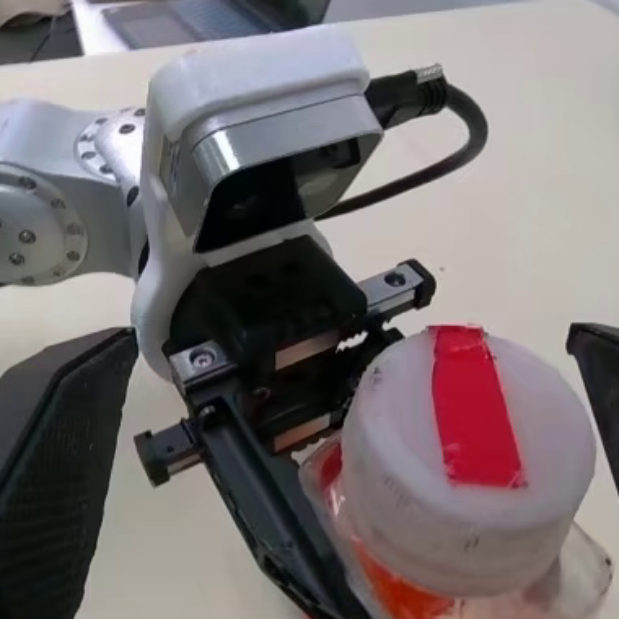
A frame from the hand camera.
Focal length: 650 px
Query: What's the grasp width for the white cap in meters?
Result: About 0.036 m
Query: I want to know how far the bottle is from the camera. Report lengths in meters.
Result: About 0.093 m
